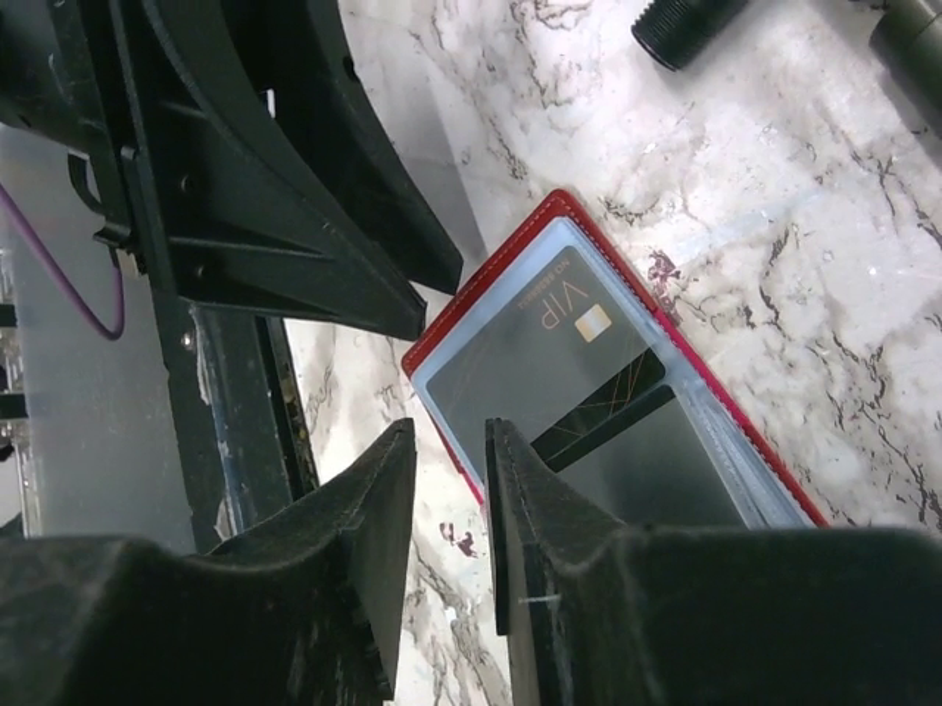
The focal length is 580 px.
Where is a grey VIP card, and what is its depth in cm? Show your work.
Pixel: (564, 337)
Edge pixels: (491, 320), (565, 414)
Size in the image = sqrt((565 - 491)^2 + (414 - 320)^2) = 120 px
True size ≈ 4.4 cm
Depth = focal length * true size / size in the image = 580 * 4.4 / 120 = 21.3 cm
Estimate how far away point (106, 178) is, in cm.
16.7
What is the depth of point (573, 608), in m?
0.047
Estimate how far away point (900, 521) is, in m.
0.146
